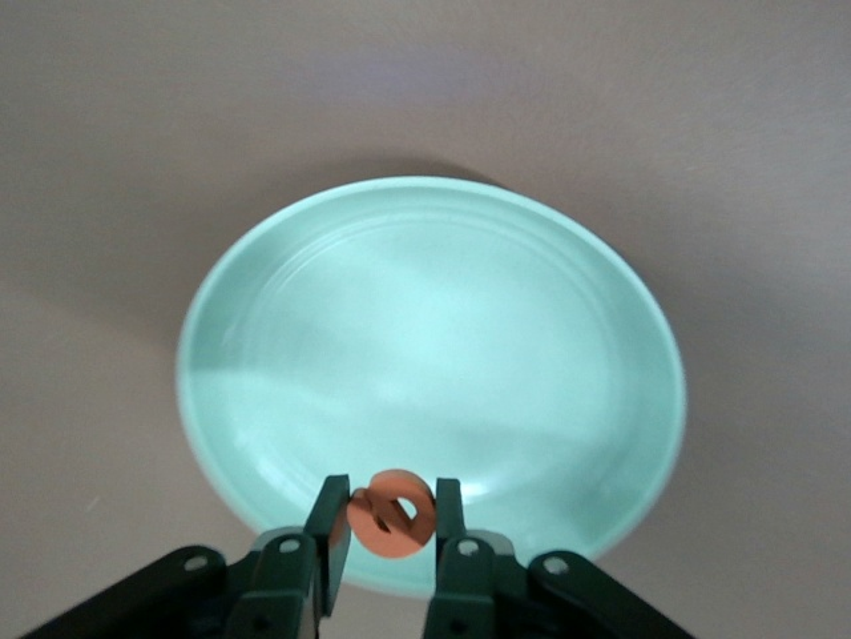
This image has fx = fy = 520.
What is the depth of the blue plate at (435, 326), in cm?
19.5
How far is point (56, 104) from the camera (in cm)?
18.9
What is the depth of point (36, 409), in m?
0.256
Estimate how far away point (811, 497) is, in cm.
23.6
